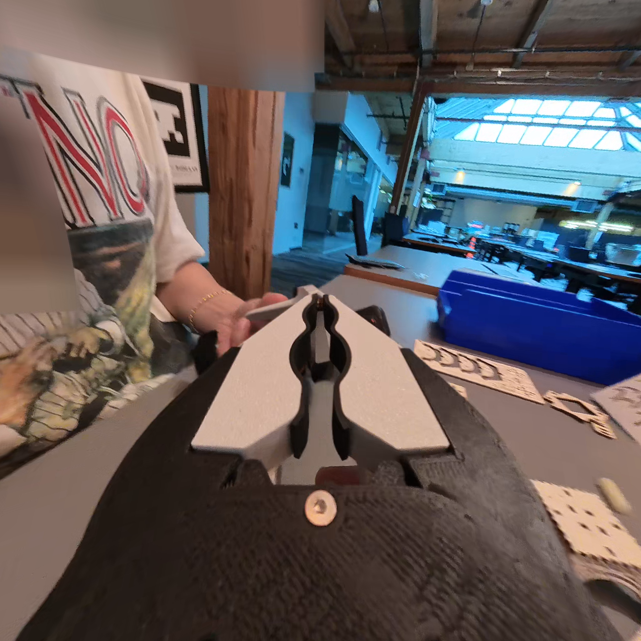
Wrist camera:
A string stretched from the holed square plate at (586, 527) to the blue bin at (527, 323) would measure 0.320 metres.
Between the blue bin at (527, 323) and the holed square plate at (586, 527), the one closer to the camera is the holed square plate.
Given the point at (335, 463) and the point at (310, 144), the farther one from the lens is the point at (310, 144).
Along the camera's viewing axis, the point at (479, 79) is 4.070 metres out.
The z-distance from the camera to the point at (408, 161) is 4.683 metres.
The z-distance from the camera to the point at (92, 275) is 0.239 metres.
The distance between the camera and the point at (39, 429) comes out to 0.196 metres.
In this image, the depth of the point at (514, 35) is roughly 3.603 metres.
